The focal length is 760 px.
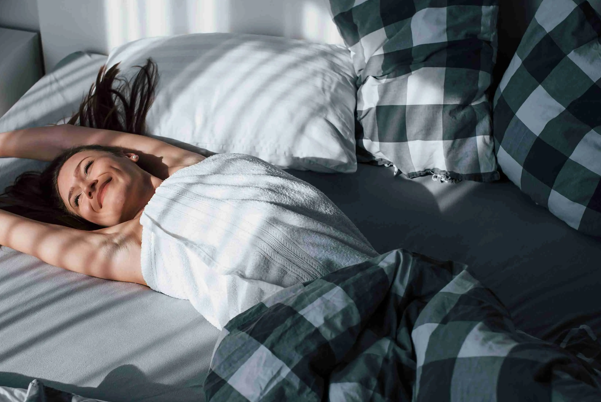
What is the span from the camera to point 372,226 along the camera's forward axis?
5.24 feet

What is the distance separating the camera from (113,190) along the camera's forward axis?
1566 millimetres

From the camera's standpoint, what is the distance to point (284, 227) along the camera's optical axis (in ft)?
4.54

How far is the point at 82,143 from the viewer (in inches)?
67.5

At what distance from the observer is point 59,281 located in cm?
147

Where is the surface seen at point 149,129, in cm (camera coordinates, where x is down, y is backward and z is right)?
(-17, -181, -36)

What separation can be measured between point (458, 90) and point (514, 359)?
89 cm

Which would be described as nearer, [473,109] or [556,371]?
[556,371]

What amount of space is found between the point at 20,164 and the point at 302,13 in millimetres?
813

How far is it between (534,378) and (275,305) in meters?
0.39

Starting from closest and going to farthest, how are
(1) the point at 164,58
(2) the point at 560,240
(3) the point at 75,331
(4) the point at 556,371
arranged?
(4) the point at 556,371 → (3) the point at 75,331 → (2) the point at 560,240 → (1) the point at 164,58

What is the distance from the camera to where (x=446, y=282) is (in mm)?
1195

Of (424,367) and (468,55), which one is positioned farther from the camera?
(468,55)

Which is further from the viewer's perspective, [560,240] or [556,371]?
[560,240]

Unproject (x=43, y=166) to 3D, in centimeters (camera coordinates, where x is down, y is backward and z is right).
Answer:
(-8, -175, -59)

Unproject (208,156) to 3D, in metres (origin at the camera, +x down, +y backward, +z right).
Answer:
(-0.10, -1.72, -0.21)

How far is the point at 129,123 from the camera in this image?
1.82m

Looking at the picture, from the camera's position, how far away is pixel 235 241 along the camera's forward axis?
137 centimetres

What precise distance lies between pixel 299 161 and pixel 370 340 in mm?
653

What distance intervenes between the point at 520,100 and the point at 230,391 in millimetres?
973

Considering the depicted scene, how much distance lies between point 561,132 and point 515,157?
0.11 metres

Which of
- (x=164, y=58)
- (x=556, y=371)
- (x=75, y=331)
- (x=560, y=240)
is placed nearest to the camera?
(x=556, y=371)

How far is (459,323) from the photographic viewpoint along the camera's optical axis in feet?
3.49
